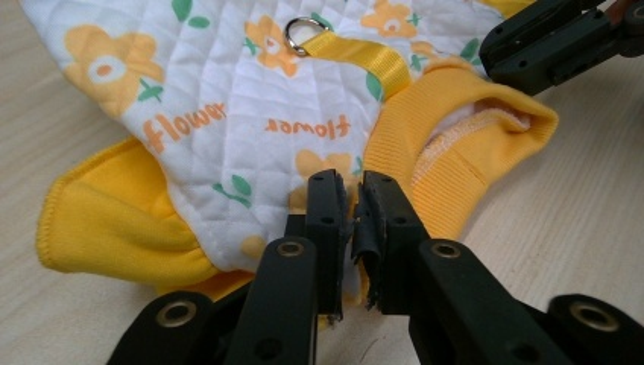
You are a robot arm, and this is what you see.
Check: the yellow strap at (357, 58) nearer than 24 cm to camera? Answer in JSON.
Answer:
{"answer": true}
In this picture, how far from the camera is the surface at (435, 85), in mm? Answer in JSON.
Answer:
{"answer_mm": 133}
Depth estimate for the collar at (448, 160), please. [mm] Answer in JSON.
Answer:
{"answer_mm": 127}
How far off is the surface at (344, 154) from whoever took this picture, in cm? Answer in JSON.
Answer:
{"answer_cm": 9.8}
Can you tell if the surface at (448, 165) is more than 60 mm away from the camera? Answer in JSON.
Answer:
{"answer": true}
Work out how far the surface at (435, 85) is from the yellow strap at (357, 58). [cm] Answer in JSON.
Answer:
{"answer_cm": 3.3}
